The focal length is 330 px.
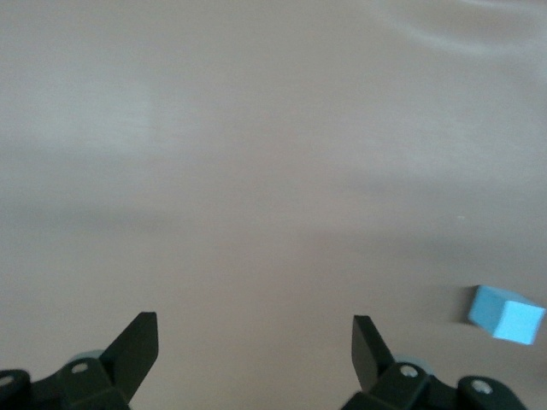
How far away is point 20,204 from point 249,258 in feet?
1.166

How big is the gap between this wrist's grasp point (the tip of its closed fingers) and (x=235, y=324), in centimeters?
39.1

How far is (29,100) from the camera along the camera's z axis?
1.550 ft

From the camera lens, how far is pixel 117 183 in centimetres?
49.4

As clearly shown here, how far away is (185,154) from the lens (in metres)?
0.489

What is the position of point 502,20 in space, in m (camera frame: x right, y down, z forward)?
(0.321, -0.267, 0.467)

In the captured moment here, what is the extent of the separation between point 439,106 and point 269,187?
0.910ft

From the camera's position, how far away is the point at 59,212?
499 mm

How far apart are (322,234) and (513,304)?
29.2 cm

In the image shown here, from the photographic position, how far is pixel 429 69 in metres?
0.475

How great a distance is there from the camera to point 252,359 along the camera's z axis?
542 millimetres

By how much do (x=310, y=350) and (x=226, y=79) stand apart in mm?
441

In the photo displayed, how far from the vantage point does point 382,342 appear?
0.125 m

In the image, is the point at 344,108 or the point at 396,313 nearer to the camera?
the point at 344,108

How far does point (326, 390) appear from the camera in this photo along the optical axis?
1.812ft

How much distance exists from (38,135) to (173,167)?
0.201 meters

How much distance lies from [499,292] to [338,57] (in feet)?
1.425

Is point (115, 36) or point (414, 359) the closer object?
point (115, 36)

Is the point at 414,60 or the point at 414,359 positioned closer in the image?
the point at 414,60

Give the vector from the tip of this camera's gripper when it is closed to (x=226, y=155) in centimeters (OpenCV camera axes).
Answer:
(-6.4, -14.2, 32.5)

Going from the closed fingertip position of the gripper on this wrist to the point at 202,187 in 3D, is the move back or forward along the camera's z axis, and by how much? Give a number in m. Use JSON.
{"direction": "forward", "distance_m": 0.332}

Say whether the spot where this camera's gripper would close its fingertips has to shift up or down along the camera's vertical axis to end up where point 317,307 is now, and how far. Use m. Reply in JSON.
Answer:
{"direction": "down", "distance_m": 0.095}

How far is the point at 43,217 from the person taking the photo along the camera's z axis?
1.639ft

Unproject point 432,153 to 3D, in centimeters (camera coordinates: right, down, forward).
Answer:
(23.3, -8.3, 49.4)

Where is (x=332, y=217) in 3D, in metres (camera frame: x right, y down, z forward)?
(0.087, 0.013, 0.507)
